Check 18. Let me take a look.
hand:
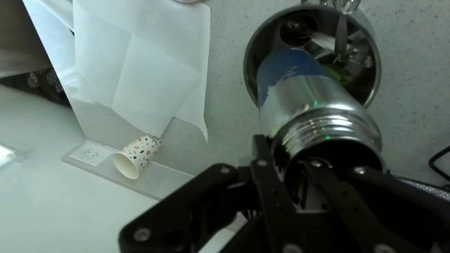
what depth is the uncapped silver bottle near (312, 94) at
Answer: 16.2 centimetres
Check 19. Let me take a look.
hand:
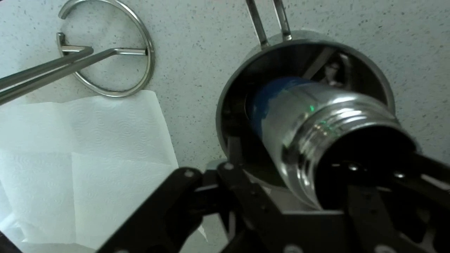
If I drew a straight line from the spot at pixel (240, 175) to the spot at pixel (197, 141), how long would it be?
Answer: 29.6 centimetres
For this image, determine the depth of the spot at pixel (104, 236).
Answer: 51.1 centimetres
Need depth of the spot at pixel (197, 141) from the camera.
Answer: 40.7 centimetres
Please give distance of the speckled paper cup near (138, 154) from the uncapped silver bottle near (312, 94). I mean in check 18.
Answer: 56.4 centimetres
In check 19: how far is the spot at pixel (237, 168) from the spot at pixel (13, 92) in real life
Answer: 20.6 centimetres
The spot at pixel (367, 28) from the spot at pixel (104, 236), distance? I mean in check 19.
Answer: 56.3 centimetres
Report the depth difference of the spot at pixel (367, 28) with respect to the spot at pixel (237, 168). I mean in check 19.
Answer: 17.2 centimetres
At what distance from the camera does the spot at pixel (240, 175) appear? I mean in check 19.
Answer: 11.7 centimetres
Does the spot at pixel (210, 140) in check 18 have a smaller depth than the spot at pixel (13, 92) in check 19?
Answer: no
